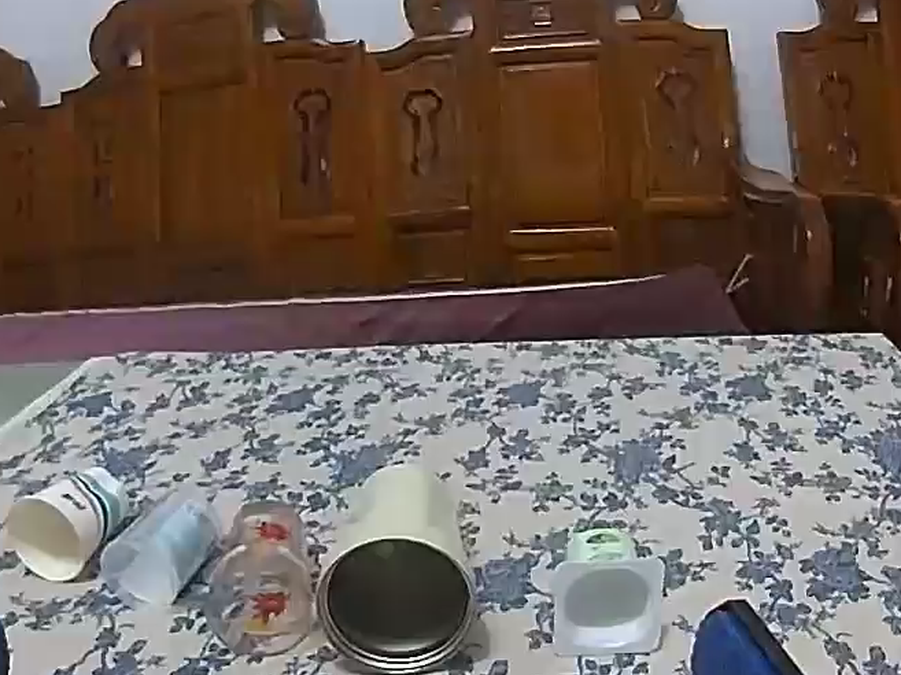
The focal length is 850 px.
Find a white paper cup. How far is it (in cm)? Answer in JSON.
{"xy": [67, 523], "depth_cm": 58.5}
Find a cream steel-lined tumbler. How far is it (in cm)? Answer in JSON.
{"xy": [402, 571], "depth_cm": 49.4}
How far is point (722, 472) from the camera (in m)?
0.627
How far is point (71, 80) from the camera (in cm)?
179.5
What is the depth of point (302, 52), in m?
1.610
